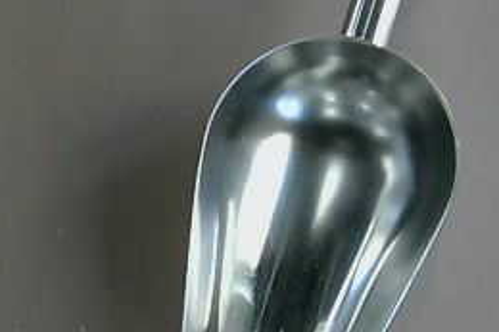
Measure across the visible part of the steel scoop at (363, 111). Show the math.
Physical span ≈ 8.4 cm
Edges: (233, 82), (452, 132)
Apparent span = √((452 − 233)² + (132 − 82)²) = 225 px
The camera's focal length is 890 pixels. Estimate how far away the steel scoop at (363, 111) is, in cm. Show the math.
Distance = focal length × physical span / apparent span = 890 × 8.4 / 225 = 33.2 cm
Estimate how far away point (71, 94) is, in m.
0.382
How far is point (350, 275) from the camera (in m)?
0.349
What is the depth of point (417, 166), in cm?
34.0
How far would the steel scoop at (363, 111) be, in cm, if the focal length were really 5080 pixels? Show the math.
Distance = focal length × physical span / apparent span = 5080 × 8.4 / 225 = 189.7 cm
